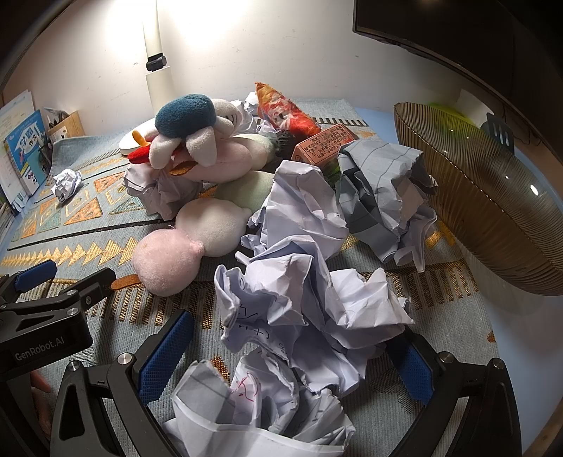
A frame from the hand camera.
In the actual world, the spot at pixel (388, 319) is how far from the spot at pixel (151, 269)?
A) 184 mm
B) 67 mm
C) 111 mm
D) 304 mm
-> C
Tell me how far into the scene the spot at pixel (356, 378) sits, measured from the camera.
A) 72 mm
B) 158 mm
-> A
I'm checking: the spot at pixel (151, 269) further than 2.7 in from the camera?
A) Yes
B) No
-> A
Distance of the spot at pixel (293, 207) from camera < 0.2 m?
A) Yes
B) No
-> A
